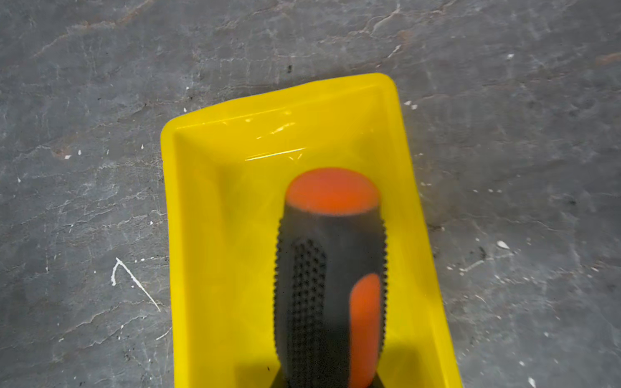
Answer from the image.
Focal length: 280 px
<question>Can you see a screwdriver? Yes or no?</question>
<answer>yes</answer>
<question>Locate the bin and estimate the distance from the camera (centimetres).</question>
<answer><193, 247>, 21 cm</answer>
